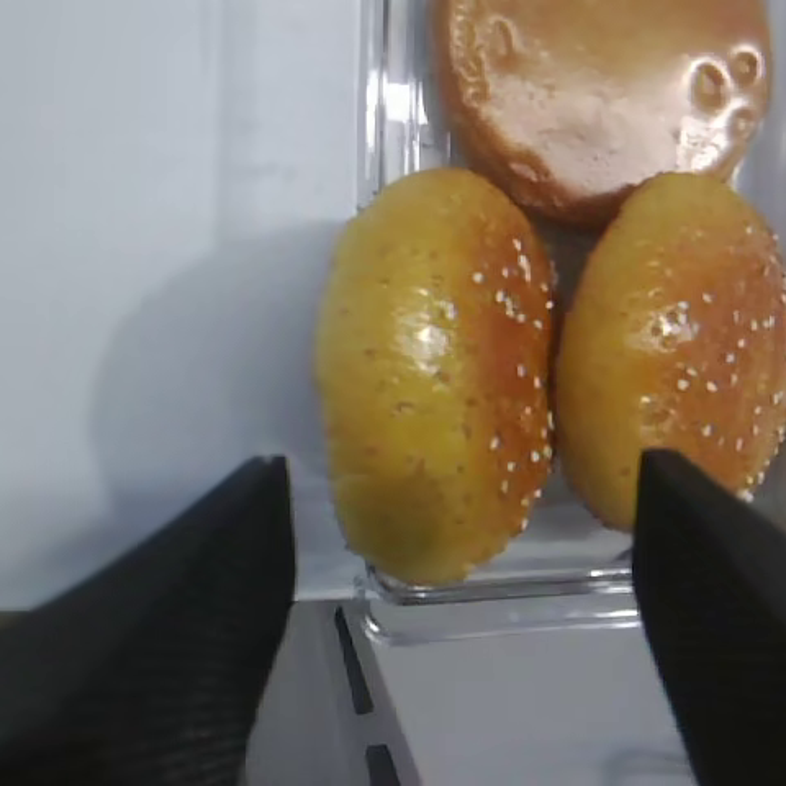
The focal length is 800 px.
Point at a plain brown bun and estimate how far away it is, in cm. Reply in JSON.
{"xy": [577, 99], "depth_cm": 21.3}
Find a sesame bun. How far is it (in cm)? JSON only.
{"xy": [434, 310], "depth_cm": 14.6}
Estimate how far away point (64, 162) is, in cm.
20.6
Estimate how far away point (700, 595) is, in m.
0.095
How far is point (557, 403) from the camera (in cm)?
17.9
